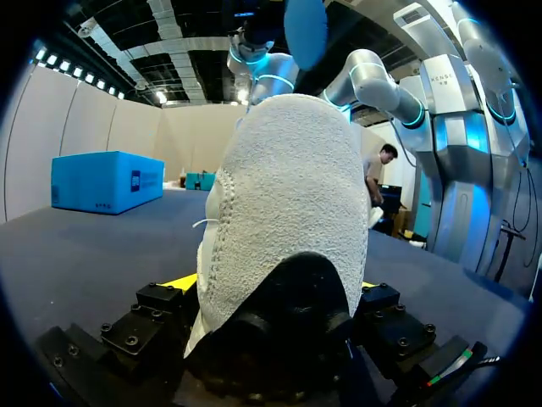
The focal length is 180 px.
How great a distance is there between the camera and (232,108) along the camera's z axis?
216.0 cm

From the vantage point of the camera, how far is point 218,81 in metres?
4.649

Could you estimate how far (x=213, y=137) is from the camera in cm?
221.2

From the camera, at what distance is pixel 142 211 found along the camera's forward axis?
35.5cm

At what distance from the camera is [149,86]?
397.5 cm

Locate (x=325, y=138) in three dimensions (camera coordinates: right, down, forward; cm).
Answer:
(2.4, -3.0, 7.1)

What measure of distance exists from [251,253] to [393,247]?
1.158 feet

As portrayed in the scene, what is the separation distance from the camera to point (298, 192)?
0.064 metres

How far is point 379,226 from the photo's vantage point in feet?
6.744

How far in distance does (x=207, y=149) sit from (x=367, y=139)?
95.15 inches

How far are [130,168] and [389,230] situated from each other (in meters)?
2.688

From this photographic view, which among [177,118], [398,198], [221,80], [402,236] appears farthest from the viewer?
[221,80]

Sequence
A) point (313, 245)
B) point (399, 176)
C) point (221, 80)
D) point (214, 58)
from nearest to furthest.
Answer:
point (313, 245)
point (399, 176)
point (214, 58)
point (221, 80)

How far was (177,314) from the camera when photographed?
6.2 centimetres

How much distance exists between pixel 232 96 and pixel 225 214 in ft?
21.708

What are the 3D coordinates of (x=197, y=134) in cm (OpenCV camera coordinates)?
(-99.7, -101.6, 219.8)

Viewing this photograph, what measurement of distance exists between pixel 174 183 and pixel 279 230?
2.009 meters

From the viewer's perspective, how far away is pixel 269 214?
0.063 meters

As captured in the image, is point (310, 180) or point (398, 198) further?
point (398, 198)

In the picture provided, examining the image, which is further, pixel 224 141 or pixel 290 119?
pixel 224 141

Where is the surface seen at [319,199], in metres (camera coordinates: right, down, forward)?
(0.018, -0.003, 0.064)

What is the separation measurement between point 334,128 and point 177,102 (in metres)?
7.079

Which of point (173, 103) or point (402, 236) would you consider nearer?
point (402, 236)
